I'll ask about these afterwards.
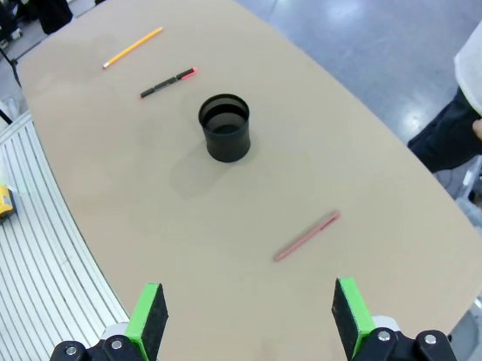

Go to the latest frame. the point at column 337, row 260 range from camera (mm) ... 504
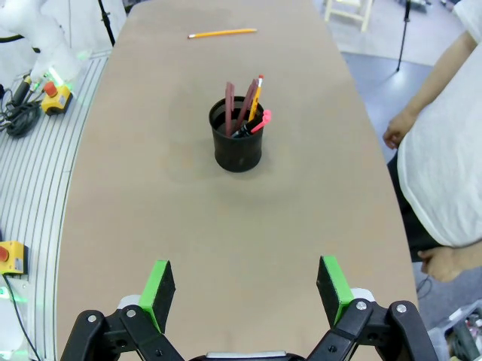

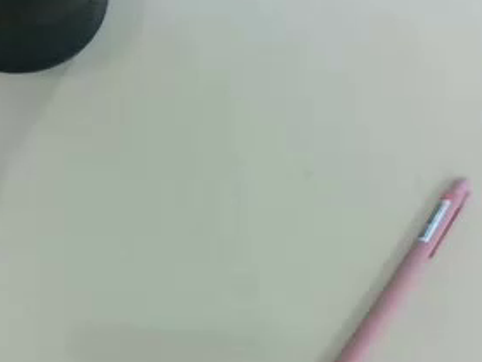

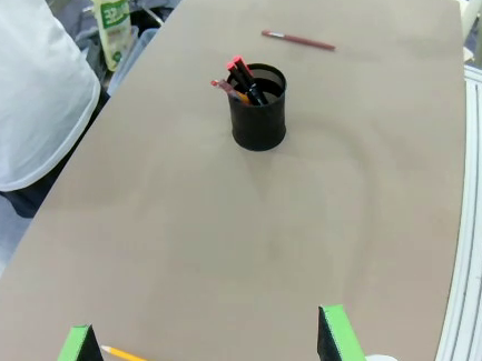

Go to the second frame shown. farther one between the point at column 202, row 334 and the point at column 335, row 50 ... point at column 335, row 50
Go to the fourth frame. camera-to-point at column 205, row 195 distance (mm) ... 570
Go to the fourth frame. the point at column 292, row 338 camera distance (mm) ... 458
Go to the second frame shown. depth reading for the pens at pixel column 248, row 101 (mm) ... 396
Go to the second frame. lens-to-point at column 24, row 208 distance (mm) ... 574
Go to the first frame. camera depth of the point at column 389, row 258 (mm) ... 499
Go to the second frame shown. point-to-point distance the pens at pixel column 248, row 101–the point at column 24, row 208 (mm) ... 647
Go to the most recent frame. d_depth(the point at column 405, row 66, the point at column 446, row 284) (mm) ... 207
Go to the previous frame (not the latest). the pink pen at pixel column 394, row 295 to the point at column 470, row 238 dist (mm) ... 59
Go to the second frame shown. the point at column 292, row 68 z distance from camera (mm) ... 578
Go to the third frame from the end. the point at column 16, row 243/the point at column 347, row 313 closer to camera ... point at column 347, row 313
